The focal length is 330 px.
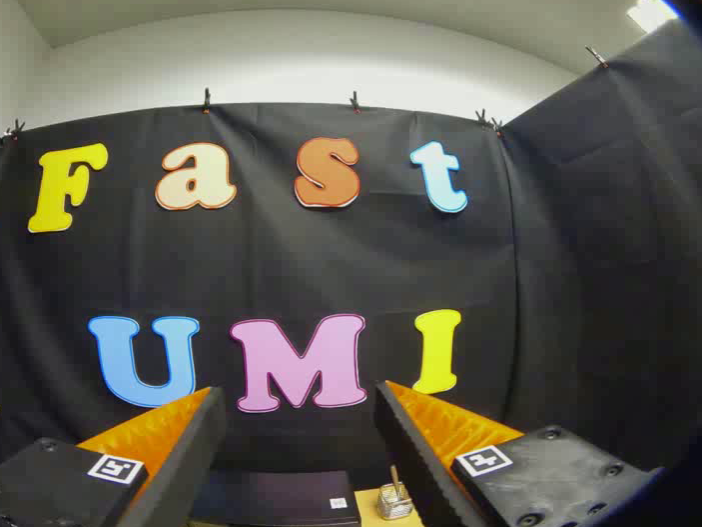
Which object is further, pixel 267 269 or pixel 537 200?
pixel 537 200

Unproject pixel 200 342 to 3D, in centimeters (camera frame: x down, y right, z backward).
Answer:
(23.7, -37.5, -74.8)

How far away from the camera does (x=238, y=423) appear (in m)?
0.735

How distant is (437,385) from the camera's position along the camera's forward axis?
0.915 m

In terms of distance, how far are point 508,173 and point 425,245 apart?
0.564 metres

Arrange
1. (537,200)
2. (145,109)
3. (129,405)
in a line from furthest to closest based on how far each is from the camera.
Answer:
1. (537,200)
2. (145,109)
3. (129,405)

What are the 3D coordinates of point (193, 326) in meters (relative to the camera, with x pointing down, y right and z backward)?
(0.190, -0.394, -0.750)

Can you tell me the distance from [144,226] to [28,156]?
2.018 ft

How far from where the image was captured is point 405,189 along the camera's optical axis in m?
0.999

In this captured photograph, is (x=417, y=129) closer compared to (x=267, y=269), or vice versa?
(x=267, y=269)

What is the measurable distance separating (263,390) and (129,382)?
36.6cm

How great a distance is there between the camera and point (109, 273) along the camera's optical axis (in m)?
0.700

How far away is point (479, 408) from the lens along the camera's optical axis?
0.946 meters

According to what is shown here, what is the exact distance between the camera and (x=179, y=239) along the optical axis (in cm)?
77.6

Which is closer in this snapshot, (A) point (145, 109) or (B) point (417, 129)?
(A) point (145, 109)

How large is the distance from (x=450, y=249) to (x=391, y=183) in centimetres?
30.0

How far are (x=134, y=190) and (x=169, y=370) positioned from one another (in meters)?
0.583

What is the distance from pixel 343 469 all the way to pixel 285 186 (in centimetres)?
97.1

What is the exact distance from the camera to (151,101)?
88.1cm

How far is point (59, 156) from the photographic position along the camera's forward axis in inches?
26.85

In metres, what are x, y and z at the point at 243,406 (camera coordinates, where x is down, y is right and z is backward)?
(0.435, -0.266, -0.749)

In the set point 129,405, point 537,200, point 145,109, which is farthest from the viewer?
point 537,200

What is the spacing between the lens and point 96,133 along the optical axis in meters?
0.737
